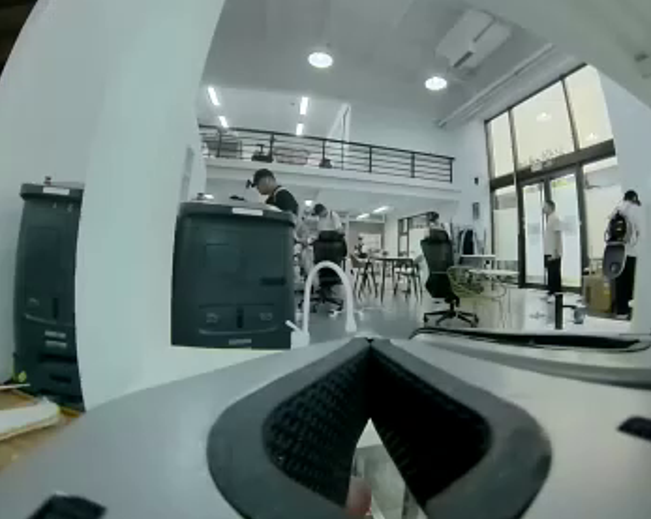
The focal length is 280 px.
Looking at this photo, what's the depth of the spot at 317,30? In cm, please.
It's 394.4 cm away.

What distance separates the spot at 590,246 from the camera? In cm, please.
Its depth is about 343.5 cm.

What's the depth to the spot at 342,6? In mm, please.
It's 3439 mm away.

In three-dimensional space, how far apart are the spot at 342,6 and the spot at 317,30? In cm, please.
About 65.3 cm apart.

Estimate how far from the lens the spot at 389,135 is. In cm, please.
About 578.1 cm from the camera.

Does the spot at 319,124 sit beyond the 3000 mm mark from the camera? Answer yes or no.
Yes.

